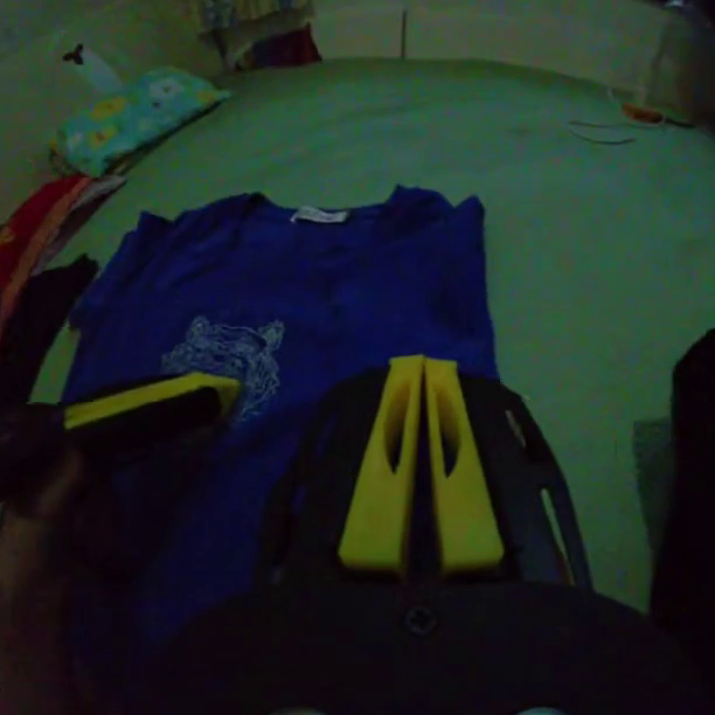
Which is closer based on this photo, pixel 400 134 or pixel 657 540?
pixel 657 540

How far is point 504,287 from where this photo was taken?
50.4 centimetres

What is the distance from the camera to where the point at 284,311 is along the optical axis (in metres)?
0.55

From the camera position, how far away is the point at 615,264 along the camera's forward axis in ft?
1.60

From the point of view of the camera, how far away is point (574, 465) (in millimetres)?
335

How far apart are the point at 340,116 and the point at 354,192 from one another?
654mm

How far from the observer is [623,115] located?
38.00 inches

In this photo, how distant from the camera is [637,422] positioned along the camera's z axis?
13.25 inches

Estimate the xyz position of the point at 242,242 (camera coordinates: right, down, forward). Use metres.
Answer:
(-0.252, -0.243, 0.676)

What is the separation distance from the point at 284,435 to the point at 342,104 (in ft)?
4.66

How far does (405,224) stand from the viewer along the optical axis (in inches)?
23.04

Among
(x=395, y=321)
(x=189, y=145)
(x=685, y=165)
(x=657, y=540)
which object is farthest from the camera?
(x=189, y=145)

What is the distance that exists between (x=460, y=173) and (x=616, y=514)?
31.28 inches

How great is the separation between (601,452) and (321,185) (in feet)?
2.72

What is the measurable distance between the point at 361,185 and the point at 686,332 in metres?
0.77

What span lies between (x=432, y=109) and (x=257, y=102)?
1106 mm

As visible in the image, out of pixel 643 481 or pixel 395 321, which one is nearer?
pixel 643 481

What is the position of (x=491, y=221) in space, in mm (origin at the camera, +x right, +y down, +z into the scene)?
(261, -282, 602)

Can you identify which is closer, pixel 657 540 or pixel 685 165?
pixel 657 540

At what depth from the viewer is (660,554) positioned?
24.2 centimetres

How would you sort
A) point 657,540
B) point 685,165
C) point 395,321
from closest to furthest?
point 657,540
point 395,321
point 685,165

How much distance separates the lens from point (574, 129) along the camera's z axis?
0.86 meters

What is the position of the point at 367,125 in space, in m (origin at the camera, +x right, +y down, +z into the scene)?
(-0.002, -0.804, 1.002)
